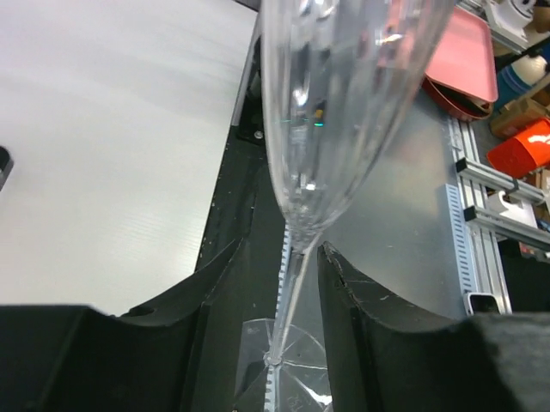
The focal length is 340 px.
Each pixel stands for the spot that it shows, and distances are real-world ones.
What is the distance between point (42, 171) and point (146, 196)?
0.404 ft

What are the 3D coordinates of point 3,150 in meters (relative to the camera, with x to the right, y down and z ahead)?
(-0.319, -0.065, 0.383)

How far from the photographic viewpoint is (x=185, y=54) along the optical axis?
57.4 centimetres

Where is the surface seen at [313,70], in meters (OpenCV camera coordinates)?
(0.009, -0.035, 0.087)

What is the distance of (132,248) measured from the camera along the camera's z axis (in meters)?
0.413

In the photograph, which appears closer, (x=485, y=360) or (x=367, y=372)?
(x=485, y=360)

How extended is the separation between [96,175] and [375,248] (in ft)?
1.422

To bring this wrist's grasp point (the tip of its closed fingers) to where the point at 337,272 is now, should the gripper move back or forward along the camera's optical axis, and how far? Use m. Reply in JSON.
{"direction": "back", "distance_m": 0.046}

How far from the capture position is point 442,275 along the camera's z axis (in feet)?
1.967

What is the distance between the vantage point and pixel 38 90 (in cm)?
44.4

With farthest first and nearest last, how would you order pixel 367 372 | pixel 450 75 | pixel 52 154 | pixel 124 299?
pixel 450 75 > pixel 52 154 > pixel 124 299 > pixel 367 372

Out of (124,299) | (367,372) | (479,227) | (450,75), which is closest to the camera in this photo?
(367,372)

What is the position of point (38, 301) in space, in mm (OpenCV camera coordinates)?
(-256, 101, 352)

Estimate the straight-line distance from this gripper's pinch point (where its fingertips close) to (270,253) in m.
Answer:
0.335

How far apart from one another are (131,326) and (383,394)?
0.045 m

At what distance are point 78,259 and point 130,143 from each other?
6.80 inches

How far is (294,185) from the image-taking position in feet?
0.340

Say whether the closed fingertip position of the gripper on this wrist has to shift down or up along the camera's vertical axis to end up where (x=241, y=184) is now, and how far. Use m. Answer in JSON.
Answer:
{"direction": "up", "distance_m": 0.052}

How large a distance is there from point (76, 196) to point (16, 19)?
29.0 cm

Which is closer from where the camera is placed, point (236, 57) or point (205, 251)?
point (205, 251)

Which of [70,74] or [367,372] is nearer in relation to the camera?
[367,372]

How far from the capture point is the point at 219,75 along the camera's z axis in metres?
0.588

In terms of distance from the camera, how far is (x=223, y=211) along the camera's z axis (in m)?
0.482

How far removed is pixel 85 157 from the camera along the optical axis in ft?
1.426

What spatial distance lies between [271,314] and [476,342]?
433mm

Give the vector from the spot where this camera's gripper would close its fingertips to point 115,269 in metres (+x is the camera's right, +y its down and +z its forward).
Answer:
(-0.195, 0.055, 0.246)

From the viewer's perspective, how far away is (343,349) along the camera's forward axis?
0.084m
